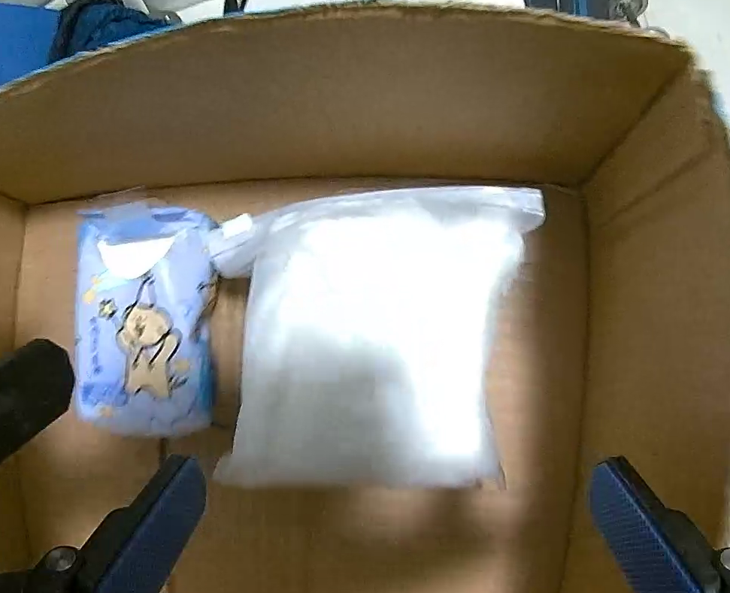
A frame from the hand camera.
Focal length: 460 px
Q: For this image, is the camera closer to the spot at (541, 152) or not, when compared with the spot at (655, 84)?
A: no
Q: farther from camera: the spot at (276, 42) or the spot at (645, 500)?
A: the spot at (276, 42)
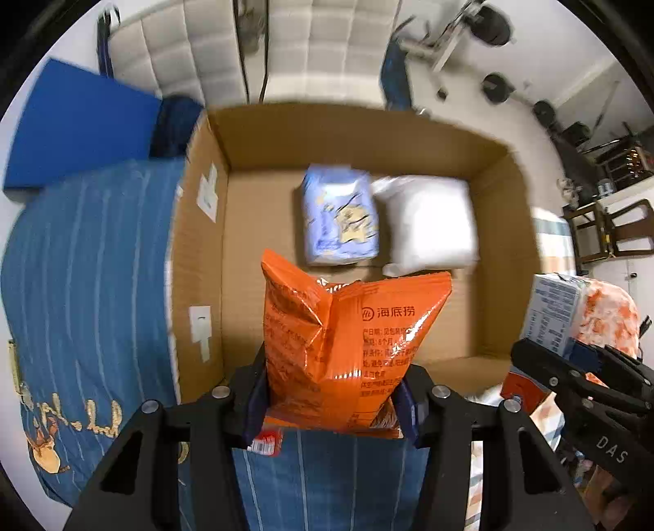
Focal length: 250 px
Q: farther from camera: the spot at (419, 130) or the spot at (287, 392)?
A: the spot at (419, 130)
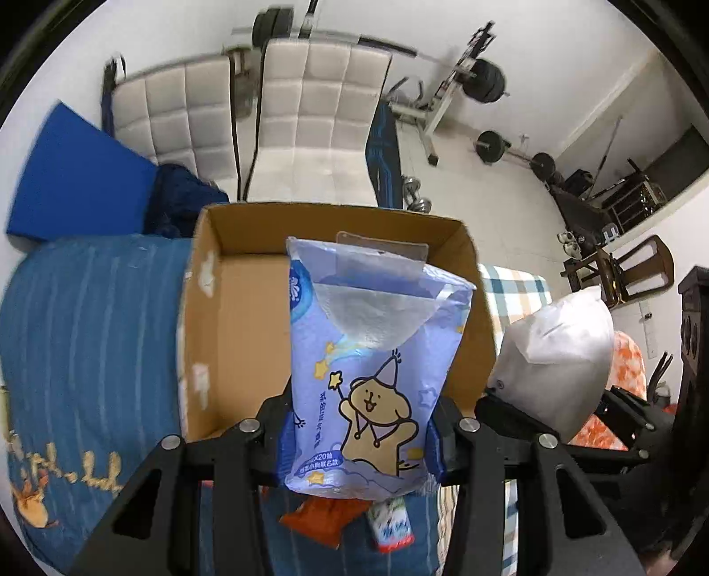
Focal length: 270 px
Q: farther from camera: the spot at (429, 145) or the spot at (522, 295)?
A: the spot at (429, 145)
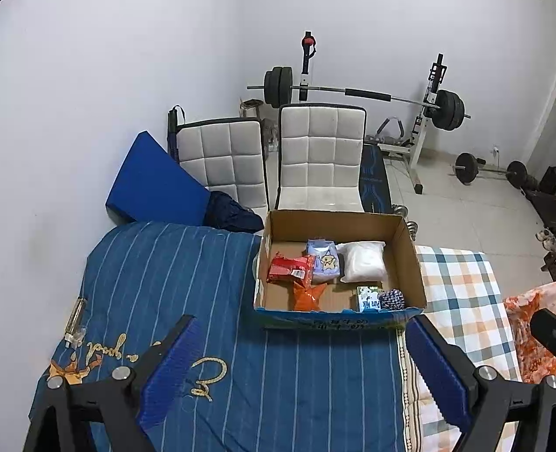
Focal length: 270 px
Q: farther from camera: the spot at (182, 95) or the spot at (398, 38)?
A: the spot at (398, 38)
